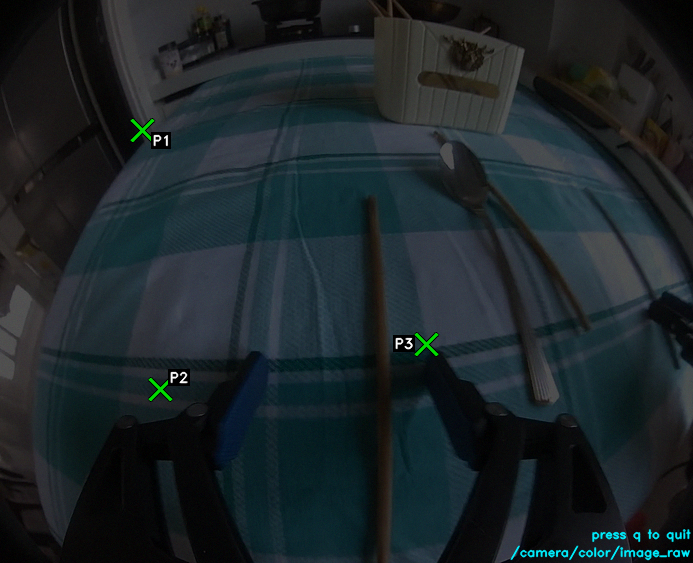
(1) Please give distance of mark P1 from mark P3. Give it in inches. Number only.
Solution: 32.4
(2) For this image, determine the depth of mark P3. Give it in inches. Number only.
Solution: 5.0
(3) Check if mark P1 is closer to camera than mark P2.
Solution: no
